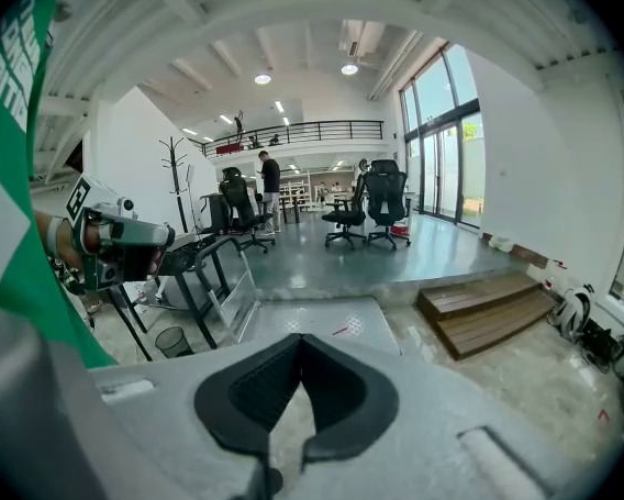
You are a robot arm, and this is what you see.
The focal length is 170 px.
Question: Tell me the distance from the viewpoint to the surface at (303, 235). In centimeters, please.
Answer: 309.7

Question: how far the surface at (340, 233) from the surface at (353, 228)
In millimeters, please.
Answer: 616

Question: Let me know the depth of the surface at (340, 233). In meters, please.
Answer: 2.502

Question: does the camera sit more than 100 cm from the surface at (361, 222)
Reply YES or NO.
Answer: YES.

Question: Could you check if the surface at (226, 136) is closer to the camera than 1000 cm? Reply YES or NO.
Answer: YES.

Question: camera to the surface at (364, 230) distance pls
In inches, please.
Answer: 110.6

